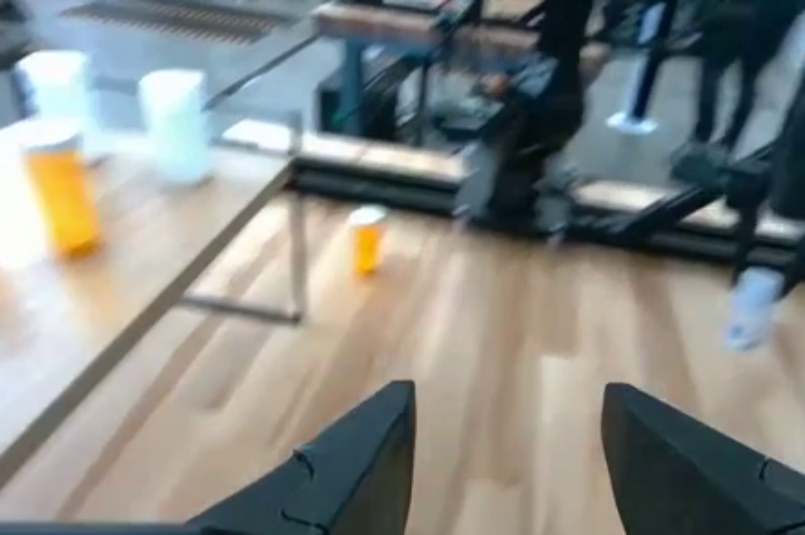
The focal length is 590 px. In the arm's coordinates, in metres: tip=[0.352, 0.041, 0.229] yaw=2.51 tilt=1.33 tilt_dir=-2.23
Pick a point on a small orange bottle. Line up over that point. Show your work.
Small orange bottle: at (51, 133)
Going straight down, the gripper lands: below the image
Error right in the image ≈ -0.197 m
Error up in the image ≈ 0.182 m
Image right, in the arm's axes = (cos(yaw), sin(yaw)) = (cos(2.51), sin(2.51)) = (-0.807, 0.590)
Image up, in the arm's axes = (-sin(yaw), cos(yaw)) = (-0.590, -0.807)
Move = error right × image right + error up × image up = -0.197 × (-0.807, 0.590) + 0.182 × (-0.590, -0.807) = (0.052, -0.263) m
Goal = tip + move = (0.352, 0.041) + (0.052, -0.263) = (0.404, -0.222) m
Distance to move = √(0.052² + (-0.263)²) = 0.268 m
Lined up before moving (within 0.02 m)? 0.268 ≥ 0.02, so no
